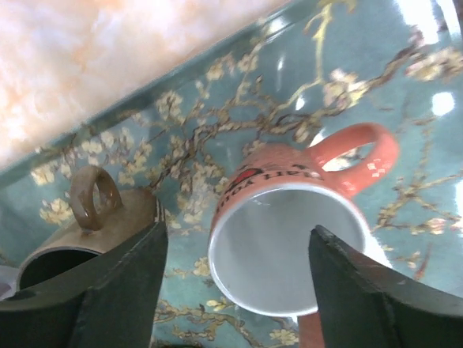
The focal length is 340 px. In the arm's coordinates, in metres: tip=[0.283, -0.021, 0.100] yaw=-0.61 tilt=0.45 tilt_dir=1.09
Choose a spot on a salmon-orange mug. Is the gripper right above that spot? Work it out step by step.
Salmon-orange mug: at (273, 253)
Where the gripper would land: (234, 233)
Gap right in the image ~ 0.018 m
Gap up in the image ~ -0.018 m
Image right, in the arm's axes = (cos(yaw), sin(yaw)) = (cos(-0.61), sin(-0.61)) = (0.820, -0.573)
Image up, in the arm's axes = (-sin(yaw), cos(yaw)) = (0.573, 0.820)
Move = gap right * image right + gap up * image up = 0.018 * (0.820, -0.573) + (-0.018) * (0.573, 0.820) = (0.004, -0.025) m
New position = tip + move = (0.283, -0.021) + (0.004, -0.025) = (0.287, -0.046) m
Length of the move = sqrt(0.004**2 + (-0.025)**2) = 0.025 m
Lined up (within 0.02 m)? 0.025 >= 0.02, so no
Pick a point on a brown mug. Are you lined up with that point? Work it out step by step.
Brown mug: at (124, 225)
Where the gripper would land: (234, 233)
Gap right in the image ~ -0.057 m
Gap up in the image ~ -0.008 m (measured in the arm's xy plane; from this camera angle, the point appears above the landing spot)
Image right, in the arm's axes = (cos(yaw), sin(yaw)) = (cos(-0.61), sin(-0.61)) = (0.820, -0.573)
Image up, in the arm's axes = (-sin(yaw), cos(yaw)) = (0.573, 0.820)
Move = gap right * image right + gap up * image up = -0.057 * (0.820, -0.573) + (-0.008) * (0.573, 0.820) = (-0.051, 0.026) m
New position = tip + move = (0.283, -0.021) + (-0.051, 0.026) = (0.232, 0.005) m
Length of the move = sqrt((-0.051)**2 + 0.026**2) = 0.057 m
Lined up (within 0.02 m)? 0.057 >= 0.02, so no
